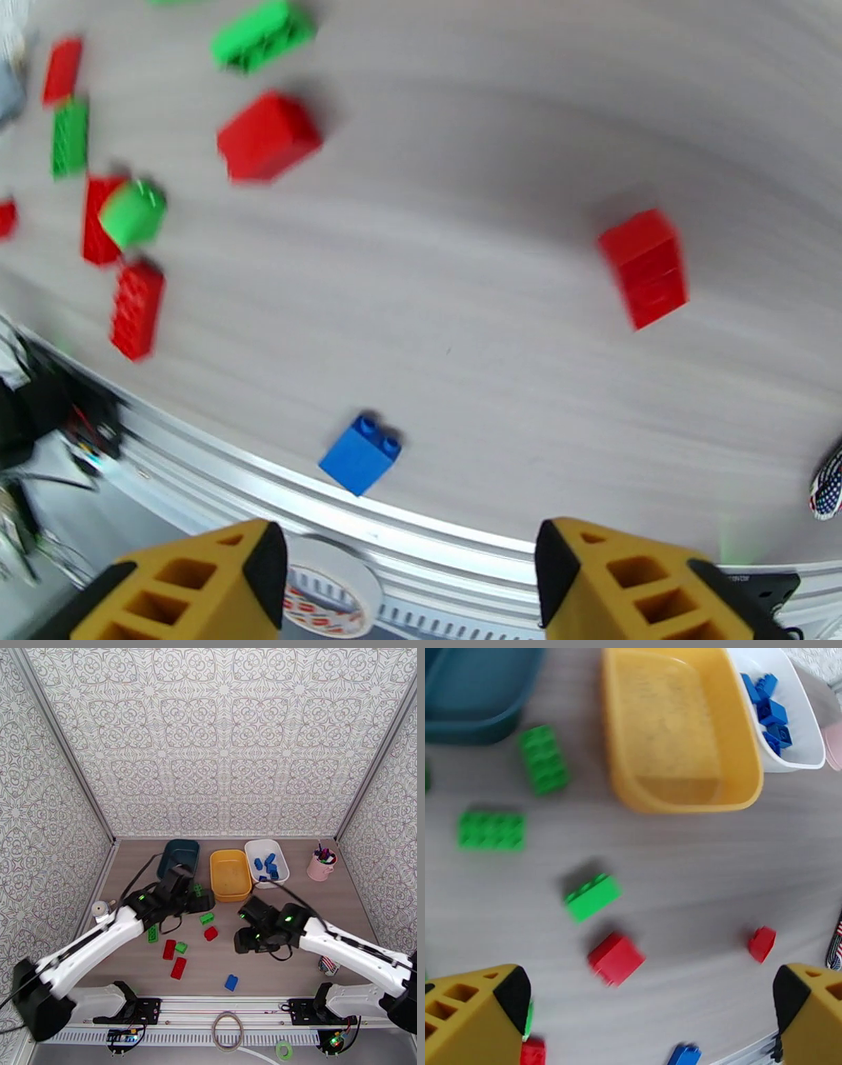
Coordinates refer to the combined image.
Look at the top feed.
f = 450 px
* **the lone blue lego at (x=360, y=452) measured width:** 3.1 centimeters.
